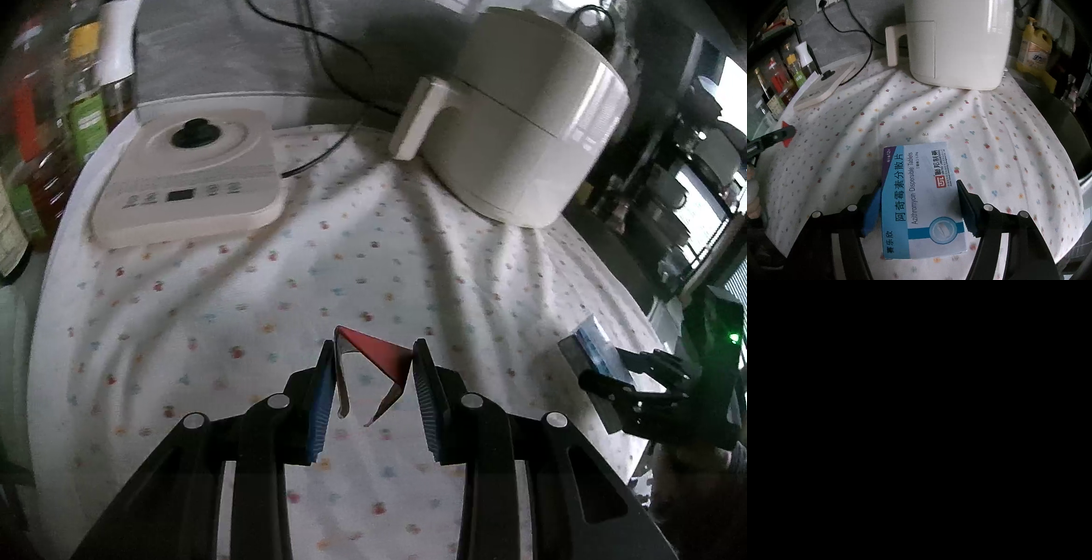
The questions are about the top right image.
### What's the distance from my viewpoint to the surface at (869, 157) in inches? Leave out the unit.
6.3

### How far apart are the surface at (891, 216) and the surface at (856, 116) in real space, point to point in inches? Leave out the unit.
6.9

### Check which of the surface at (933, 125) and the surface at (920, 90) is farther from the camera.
surface at (920, 90)

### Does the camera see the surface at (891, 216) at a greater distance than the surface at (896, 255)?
yes

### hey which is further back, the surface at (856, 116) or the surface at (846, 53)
surface at (846, 53)

